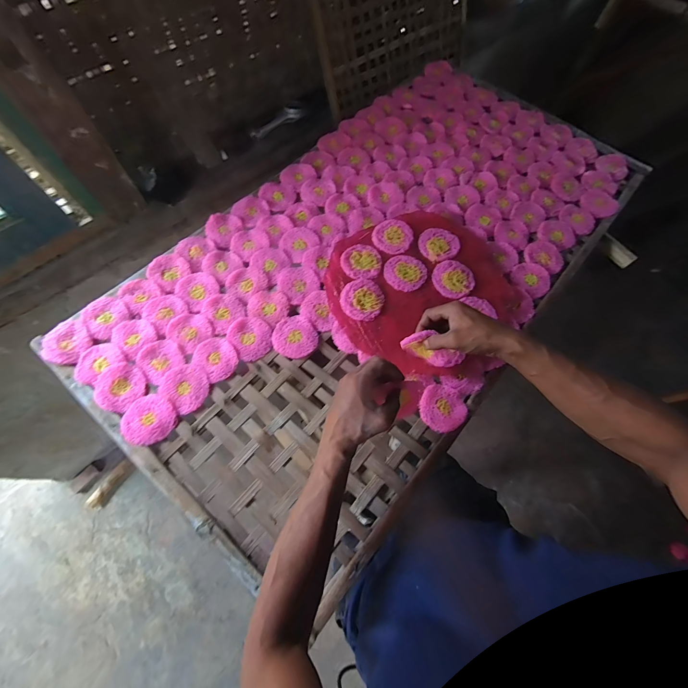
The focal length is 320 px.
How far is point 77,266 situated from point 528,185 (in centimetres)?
104.9

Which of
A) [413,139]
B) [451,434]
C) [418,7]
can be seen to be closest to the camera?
[451,434]

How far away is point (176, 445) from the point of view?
491mm

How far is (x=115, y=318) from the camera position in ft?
1.846

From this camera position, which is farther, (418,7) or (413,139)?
(418,7)

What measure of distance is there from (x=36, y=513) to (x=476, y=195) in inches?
72.07

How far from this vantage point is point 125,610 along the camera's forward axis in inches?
43.37

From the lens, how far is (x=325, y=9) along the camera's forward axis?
776 mm

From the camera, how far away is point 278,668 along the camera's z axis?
0.276 metres

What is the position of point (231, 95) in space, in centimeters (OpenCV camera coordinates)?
(-29.0, -64.1, 81.9)

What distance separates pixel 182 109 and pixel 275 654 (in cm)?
102.6

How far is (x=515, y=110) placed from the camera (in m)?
0.795

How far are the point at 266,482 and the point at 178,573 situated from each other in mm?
1038

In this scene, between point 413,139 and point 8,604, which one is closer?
point 413,139

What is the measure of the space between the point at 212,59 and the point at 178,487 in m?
0.924

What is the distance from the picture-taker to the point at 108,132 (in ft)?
2.278

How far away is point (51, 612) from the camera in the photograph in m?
1.104

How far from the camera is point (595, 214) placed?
684mm

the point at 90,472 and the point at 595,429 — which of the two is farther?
the point at 90,472

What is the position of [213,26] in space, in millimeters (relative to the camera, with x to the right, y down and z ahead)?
(-289, -705, 705)

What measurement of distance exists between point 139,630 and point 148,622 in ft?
0.145

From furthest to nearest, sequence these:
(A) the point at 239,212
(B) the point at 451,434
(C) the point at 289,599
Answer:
(A) the point at 239,212 → (B) the point at 451,434 → (C) the point at 289,599

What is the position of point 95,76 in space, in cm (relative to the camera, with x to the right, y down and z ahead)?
(-49.3, -53.2, 63.2)
